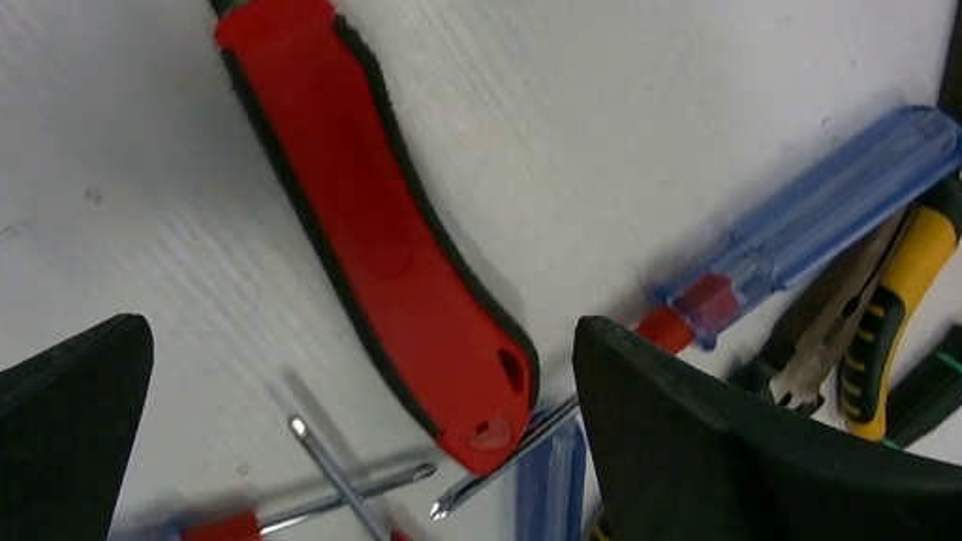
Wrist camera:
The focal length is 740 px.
Is the target, the blue-handled screwdriver at x=553, y=470, left or right of where the fingers are? Use a full sentence.
=> Relative to my fingers, the blue-handled screwdriver at x=553, y=470 is on my right.
How far must you still advance to be level with the blue-handled screwdriver at x=553, y=470 (centimetres)? Use a full sentence.
=> Along where the gripper points, the separation between its tips and the blue-handled screwdriver at x=553, y=470 is 0.7 centimeters.
how far forward must the claw go to be level with the red-black utility knife at x=455, y=357
[centimetres] Use a full sentence.
=> The approach-axis offset between the TCP and the red-black utility knife at x=455, y=357 is 1.8 centimeters.
From the wrist camera, does the red-black utility knife at x=455, y=357 show up left or right of the gripper? Use a full sentence.
=> Horizontally, the red-black utility knife at x=455, y=357 is offset from the gripper to the right.
